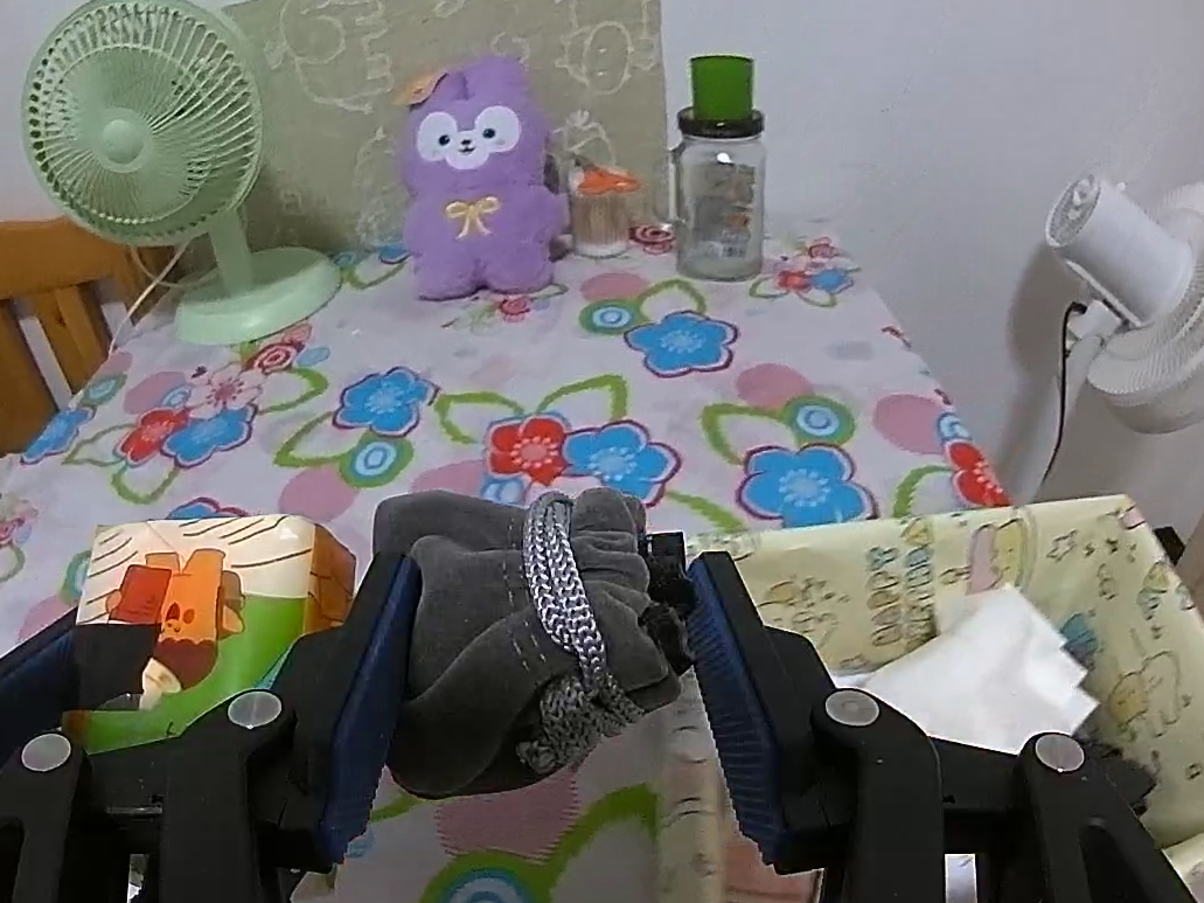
Operator: If the camera rolled a full turn around its lens axis, which side of the image would the white fan be on, left or right?
Robot: right
Operator: In the picture, is moving to the white fan from the centre a move towards or away from the left edge?
Robot: away from
